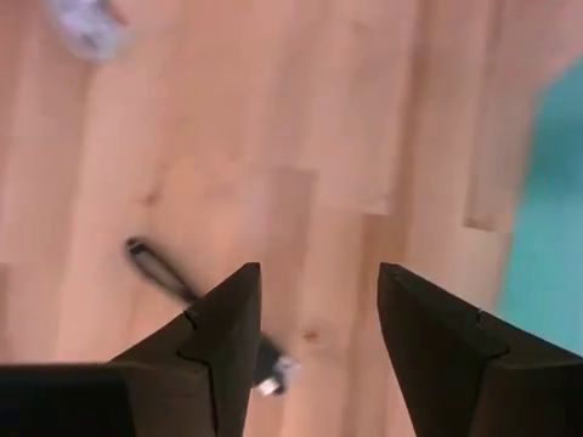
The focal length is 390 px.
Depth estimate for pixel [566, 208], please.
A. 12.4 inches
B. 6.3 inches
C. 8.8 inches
C.
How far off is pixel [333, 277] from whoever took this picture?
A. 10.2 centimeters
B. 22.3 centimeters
B.
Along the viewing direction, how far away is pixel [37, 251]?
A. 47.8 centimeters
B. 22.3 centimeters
B.
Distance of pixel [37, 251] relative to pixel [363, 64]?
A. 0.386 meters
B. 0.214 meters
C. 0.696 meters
B.
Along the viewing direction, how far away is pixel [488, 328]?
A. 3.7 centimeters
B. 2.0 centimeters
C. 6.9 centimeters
C.
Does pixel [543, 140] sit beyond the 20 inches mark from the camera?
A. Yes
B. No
B.
